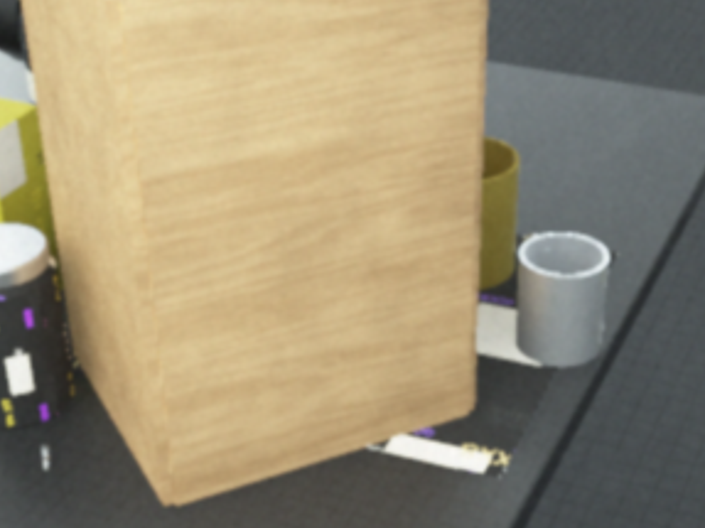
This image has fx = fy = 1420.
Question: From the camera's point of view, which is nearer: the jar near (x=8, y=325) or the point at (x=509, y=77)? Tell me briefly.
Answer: The jar near (x=8, y=325), I think.

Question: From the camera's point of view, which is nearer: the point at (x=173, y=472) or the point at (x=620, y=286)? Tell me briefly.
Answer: The point at (x=173, y=472), I think.

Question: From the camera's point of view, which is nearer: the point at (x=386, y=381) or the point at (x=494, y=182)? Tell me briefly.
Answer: The point at (x=386, y=381), I think.

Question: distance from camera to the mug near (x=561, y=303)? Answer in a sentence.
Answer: I'd say 41.1 inches.

